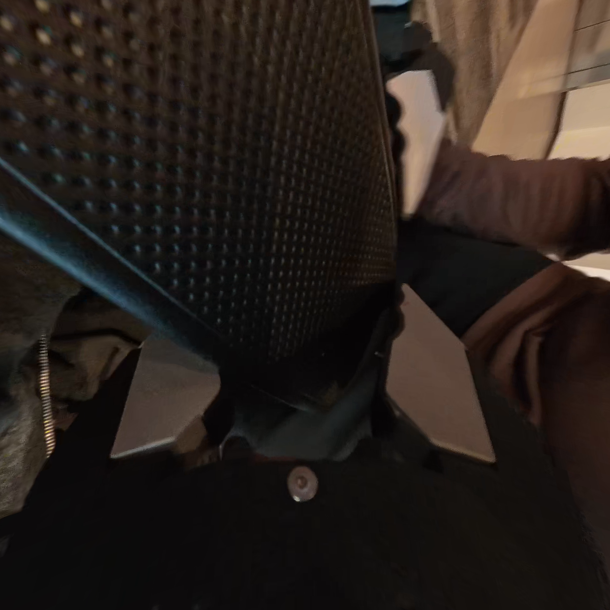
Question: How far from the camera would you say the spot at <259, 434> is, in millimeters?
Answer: 234mm

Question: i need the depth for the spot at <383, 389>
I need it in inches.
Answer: 3in

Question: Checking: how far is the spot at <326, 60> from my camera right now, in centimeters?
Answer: 6cm

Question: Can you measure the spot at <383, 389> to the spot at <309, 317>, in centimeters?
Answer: 3cm

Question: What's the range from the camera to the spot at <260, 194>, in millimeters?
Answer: 64mm

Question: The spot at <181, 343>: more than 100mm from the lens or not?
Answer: Nope

